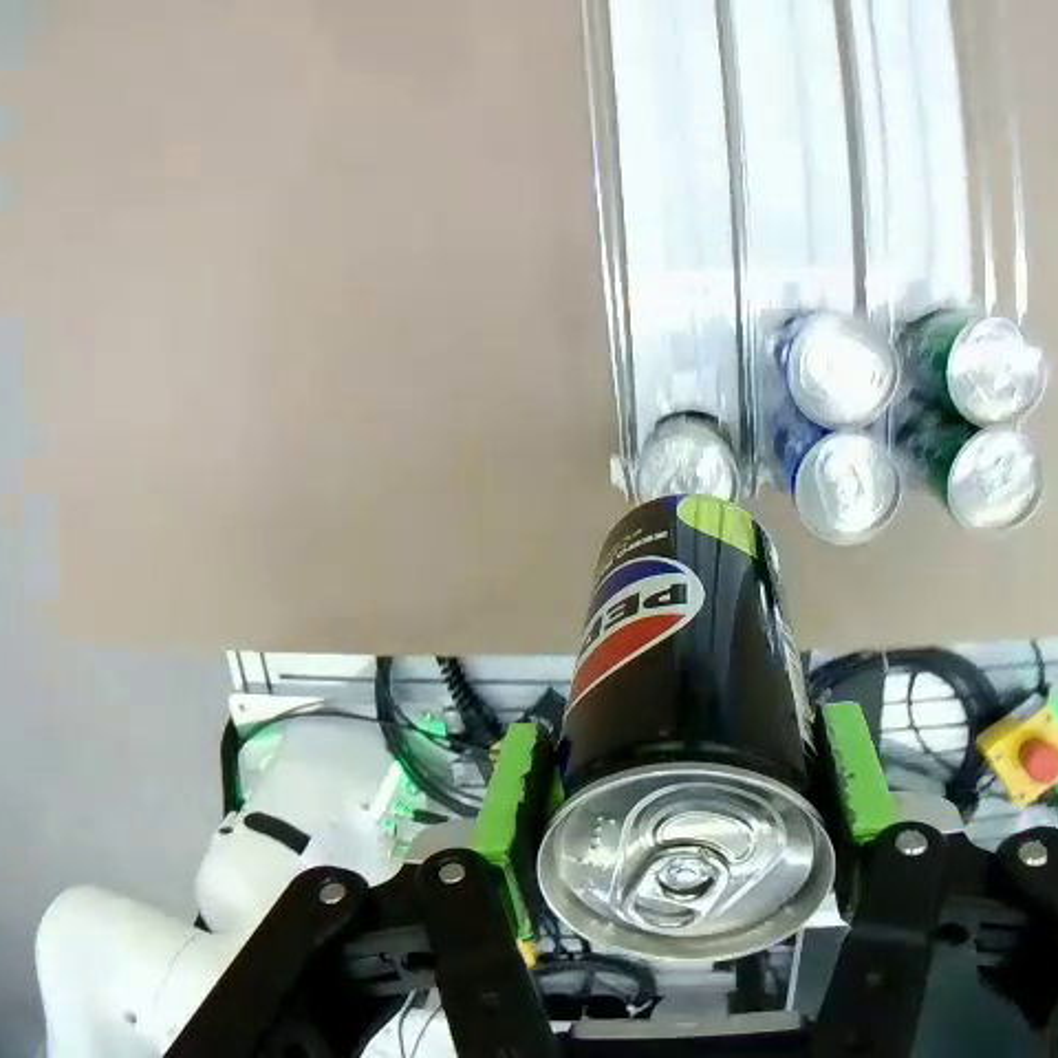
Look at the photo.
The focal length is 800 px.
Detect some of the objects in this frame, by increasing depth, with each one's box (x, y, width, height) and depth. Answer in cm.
green soda can: [897, 306, 150, 119], 33.6 cm
green soda can: [895, 403, 148, 128], 35.1 cm

